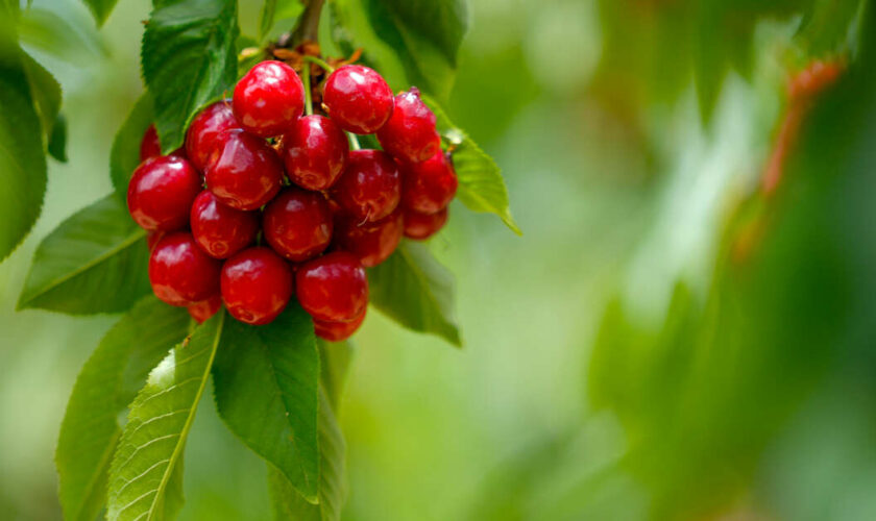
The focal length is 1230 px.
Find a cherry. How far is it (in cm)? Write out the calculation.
Location: (244, 171)
Opposite edges: (224, 131), (261, 205)
Apparent size = sqrt((261 - 224)^2 + (205 - 131)^2) = 83 px
Physical size: about 2.3 cm
Distance from the camera = focal length * physical size / apparent size = 1230 * 2.3 / 83 = 34.1 cm
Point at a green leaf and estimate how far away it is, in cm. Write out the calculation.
Location: (273, 393)
Opposite edges: (259, 326), (309, 499)
Apparent size = sqrt((309 - 259)^2 + (499 - 326)^2) = 180 px
Physical size: about 5.1 cm
Distance from the camera = focal length * physical size / apparent size = 1230 * 5.1 / 180 = 34.9 cm
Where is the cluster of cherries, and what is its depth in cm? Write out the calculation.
Location: (290, 196)
Opposite edges: (152, 249), (440, 143)
Apparent size = sqrt((440 - 152)^2 + (249 - 143)^2) = 307 px
Physical size: about 9.1 cm
Distance from the camera = focal length * physical size / apparent size = 1230 * 9.1 / 307 = 36.5 cm
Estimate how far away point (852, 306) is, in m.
0.365
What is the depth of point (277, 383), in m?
0.351
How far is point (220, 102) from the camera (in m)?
0.372
